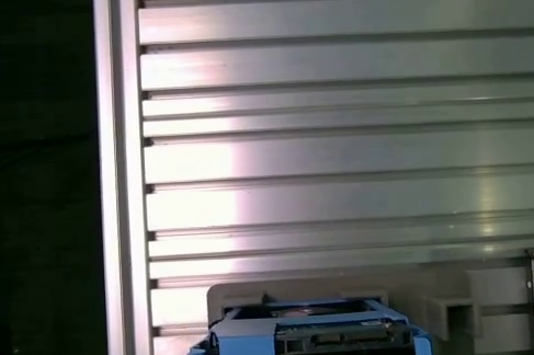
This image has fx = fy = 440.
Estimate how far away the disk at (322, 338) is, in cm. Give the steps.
True size ≈ 11.5 cm
Edge pixels: (190, 349), (424, 331)
Size in the image = √((424 - 190)² + (349 - 331)²) = 235 px
Depth = focal length × true size / size in the image = 440 × 11.5 / 235 = 21.5 cm
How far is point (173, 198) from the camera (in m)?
0.363
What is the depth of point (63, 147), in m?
1.150
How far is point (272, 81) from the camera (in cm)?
36.6
